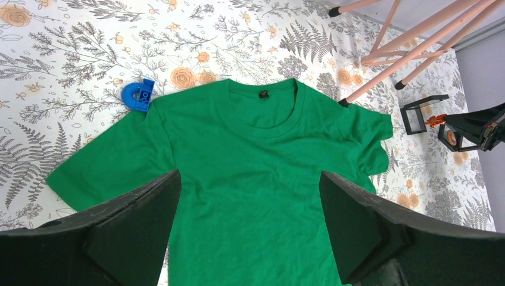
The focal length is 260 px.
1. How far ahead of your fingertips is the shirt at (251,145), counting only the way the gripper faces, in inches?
7.7
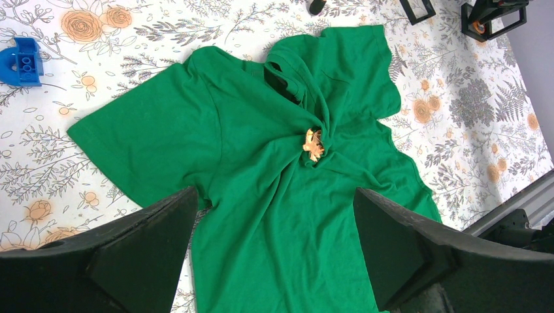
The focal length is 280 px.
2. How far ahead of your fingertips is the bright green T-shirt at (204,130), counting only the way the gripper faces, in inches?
6.8
